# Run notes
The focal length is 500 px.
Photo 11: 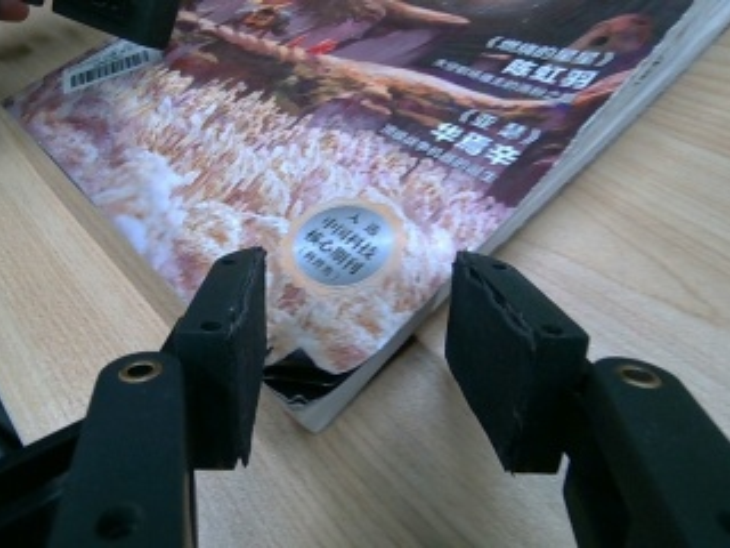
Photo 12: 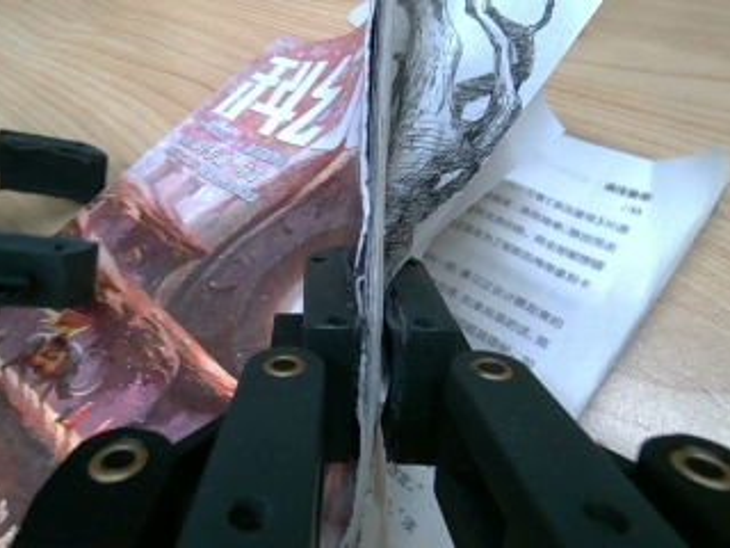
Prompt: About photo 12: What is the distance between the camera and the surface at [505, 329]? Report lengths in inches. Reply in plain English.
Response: That's 5.6 inches.

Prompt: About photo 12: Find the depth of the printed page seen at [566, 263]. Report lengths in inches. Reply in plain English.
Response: Looks like 5.8 inches.

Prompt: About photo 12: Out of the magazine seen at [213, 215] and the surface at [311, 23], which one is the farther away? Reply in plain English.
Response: The surface at [311, 23] is more distant.

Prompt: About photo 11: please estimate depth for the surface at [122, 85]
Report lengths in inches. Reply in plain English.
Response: Estimated at 7.0 inches.

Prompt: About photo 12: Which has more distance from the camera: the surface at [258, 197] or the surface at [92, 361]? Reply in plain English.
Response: Probably the surface at [258, 197].

